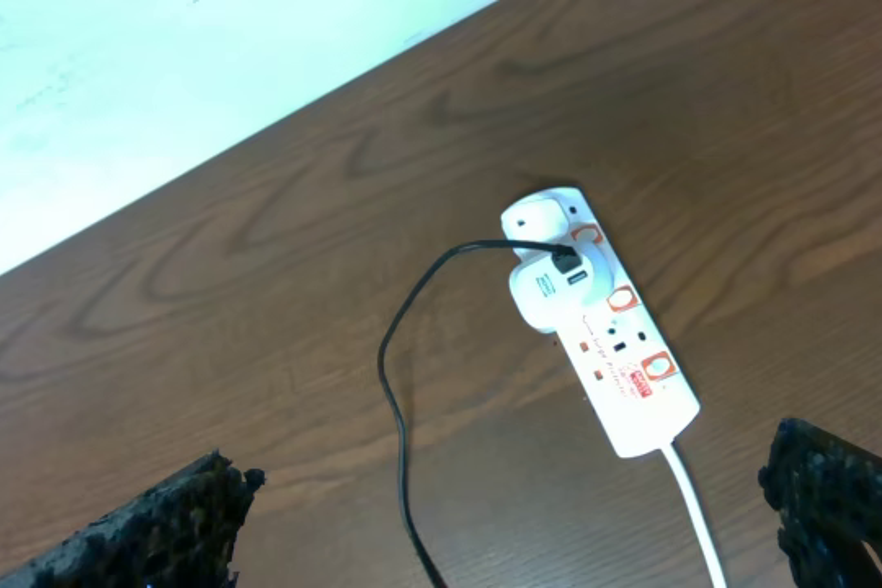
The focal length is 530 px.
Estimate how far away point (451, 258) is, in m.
0.453
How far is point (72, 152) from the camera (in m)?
0.474
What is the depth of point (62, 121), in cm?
44.4
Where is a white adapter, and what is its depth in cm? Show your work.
Location: (579, 301)
Opposite edges: (521, 199), (661, 446)
Size in pixels = sqrt((661 - 521)^2 + (446 - 199)^2) = 284 px
Actual size ≈ 20.8 cm
Distance from the camera = focal length * actual size / size in pixels = 530 * 20.8 / 284 = 38.8 cm
